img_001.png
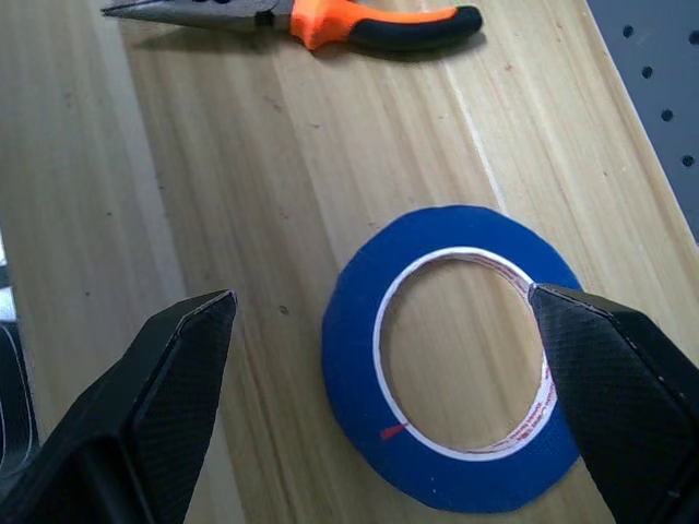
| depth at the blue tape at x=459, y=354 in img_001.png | 17.8 cm |
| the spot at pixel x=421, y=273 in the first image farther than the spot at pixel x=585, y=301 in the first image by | 9.6 cm |
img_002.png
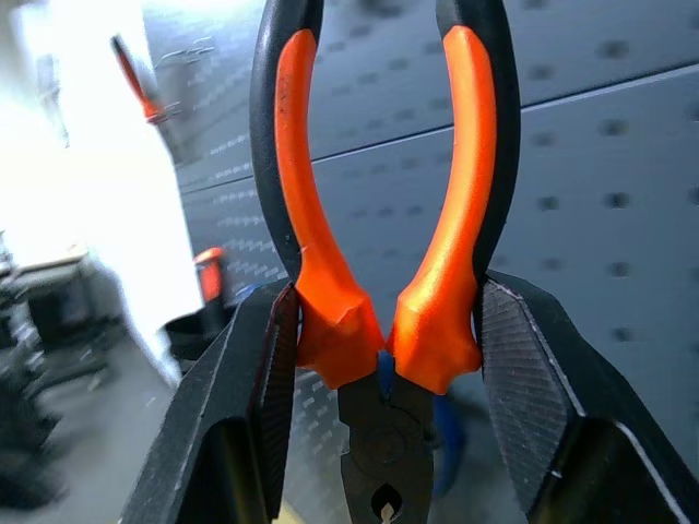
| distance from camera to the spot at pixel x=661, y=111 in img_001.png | 21.6 cm |
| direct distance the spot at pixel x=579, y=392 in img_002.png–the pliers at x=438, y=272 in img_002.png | 3.3 cm |
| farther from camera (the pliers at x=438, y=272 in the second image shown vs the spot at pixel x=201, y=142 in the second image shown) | The spot at pixel x=201, y=142 in the second image shown |
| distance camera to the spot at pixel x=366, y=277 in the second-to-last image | 16.6 cm |
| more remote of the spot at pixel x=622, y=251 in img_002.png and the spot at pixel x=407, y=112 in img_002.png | The spot at pixel x=407, y=112 in img_002.png |
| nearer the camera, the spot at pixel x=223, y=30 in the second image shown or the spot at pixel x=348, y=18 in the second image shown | The spot at pixel x=348, y=18 in the second image shown |
